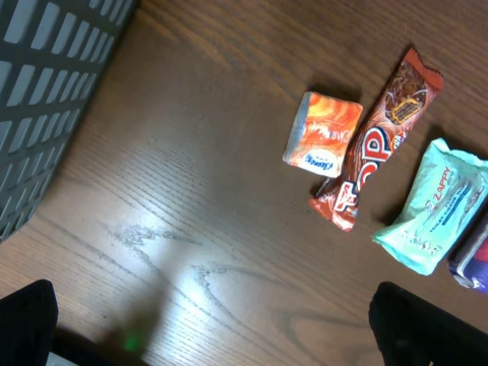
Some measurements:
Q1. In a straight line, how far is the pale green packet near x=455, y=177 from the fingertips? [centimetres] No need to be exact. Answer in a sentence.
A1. From the fingertips, the distance to the pale green packet near x=455, y=177 comes to 32 cm.

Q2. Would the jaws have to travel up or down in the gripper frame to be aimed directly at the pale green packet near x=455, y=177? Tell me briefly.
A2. The gripper should go down.

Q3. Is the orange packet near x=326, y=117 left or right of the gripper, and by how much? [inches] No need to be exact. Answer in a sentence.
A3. The sideways correction needed to align the end effector with the orange packet near x=326, y=117 is 4 in to the right.

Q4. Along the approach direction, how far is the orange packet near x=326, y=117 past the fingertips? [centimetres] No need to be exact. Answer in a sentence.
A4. Measured along the approach axis, the fingertips are short of the orange packet near x=326, y=117 by 23 cm.

